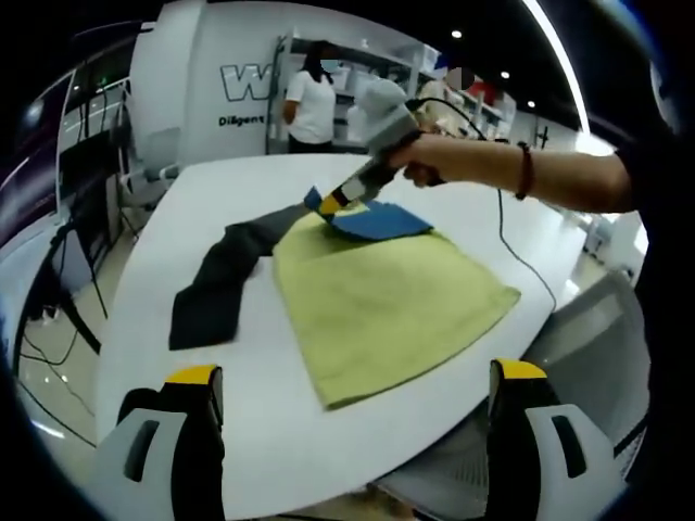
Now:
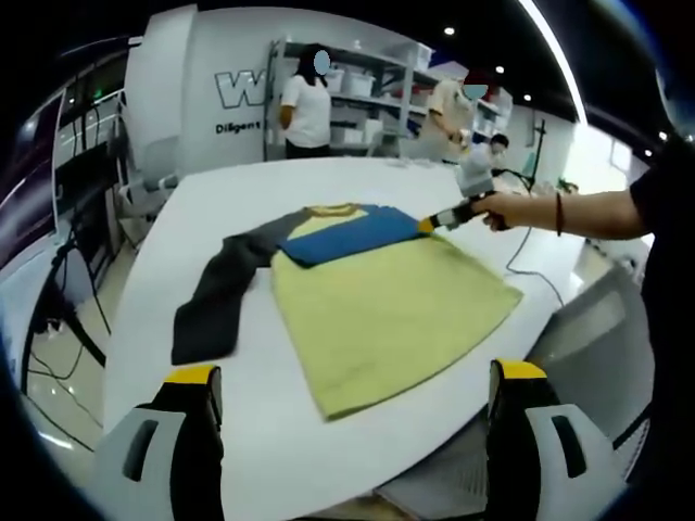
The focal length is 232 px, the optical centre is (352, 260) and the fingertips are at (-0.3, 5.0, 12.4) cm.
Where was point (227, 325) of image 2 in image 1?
[227, 312]
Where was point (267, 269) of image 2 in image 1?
[269, 258]
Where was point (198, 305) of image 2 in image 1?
[198, 291]
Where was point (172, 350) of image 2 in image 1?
[169, 335]
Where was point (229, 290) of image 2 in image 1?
[230, 277]
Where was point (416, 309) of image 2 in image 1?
[415, 303]
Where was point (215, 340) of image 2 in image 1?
[215, 327]
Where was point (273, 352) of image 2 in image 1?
[274, 339]
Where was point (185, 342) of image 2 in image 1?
[183, 328]
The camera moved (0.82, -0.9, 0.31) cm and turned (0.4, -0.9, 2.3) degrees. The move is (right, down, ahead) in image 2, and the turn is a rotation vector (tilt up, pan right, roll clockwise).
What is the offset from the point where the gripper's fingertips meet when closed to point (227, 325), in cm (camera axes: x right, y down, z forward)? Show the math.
Same point in image 1: (227, 312)
Lens distortion: too large to triangulate
Depth ≈ 23.9 cm
Right of the camera ≈ -14.9 cm
Down from the camera ≈ 7.8 cm
Offset = (right, down, depth) − fingertips = (-14.9, 7.8, 23.9) − (-0.3, 5.0, 12.4) = (-14.6, 2.8, 11.5) cm
Between the fingers? no
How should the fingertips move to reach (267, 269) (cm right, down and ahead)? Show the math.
Same point in image 1: (269, 258)
Lens distortion: small
Corrected for the turn = (269, 258) rotated by (-0.4, 0.9, -2.3) degrees = (273, 263)
Parallax in x = 273 − 267 = 6 px, too small to triangulate
Depth ≈ 33.9 cm
Right of the camera ≈ -13.0 cm
Down from the camera ≈ 1.5 cm
Offset = (right, down, depth) − fingertips = (-13.0, 1.5, 33.9) − (-0.3, 5.0, 12.4) = (-12.7, -3.5, 21.5) cm
Between the fingers? no
